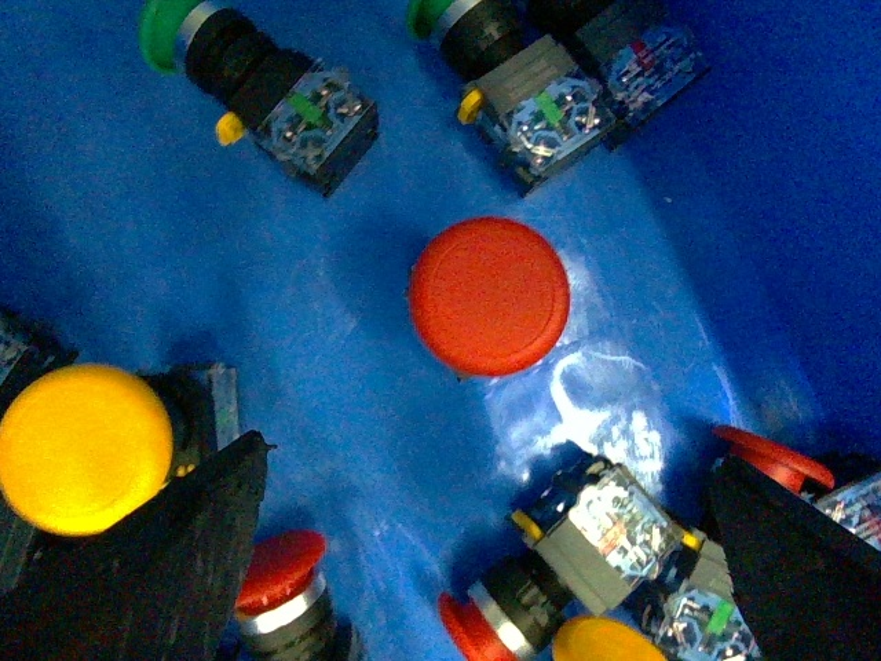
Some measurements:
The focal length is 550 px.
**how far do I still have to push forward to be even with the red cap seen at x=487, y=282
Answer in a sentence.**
Projected onto the approach axis, the distance from the fingertips to the red cap seen at x=487, y=282 comes to 3 cm.

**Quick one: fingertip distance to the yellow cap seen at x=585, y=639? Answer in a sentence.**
The gap between the jaw tips and the yellow cap seen at x=585, y=639 is about 9 cm.

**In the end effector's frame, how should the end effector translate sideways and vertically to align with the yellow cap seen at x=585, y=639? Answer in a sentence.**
To center the yellow cap seen at x=585, y=639 on the tool axis, the gripper moves 3 cm to the right and 8 cm down.

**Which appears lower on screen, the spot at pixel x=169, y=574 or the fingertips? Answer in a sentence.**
The spot at pixel x=169, y=574 is lower in the picture.

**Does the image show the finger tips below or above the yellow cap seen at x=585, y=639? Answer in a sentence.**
The finger tips appear above the yellow cap seen at x=585, y=639 in the image.

